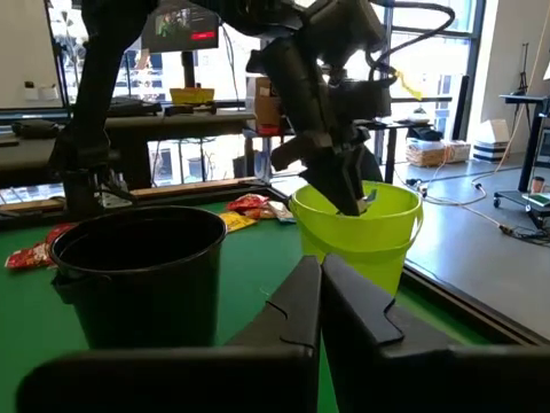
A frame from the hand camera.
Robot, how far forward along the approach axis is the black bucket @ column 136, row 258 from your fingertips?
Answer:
25.6 cm in the pointing direction.
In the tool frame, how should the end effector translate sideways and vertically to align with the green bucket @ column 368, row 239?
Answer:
It's 7.0 cm right and 10.3 cm down in the gripper's frame.
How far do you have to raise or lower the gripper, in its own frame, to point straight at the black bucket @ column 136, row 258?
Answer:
Move 13.7 cm down.
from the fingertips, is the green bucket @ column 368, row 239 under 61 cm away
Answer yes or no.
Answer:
Yes.
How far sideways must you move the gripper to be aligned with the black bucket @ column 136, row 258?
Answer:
Looks like 17.1 cm left.
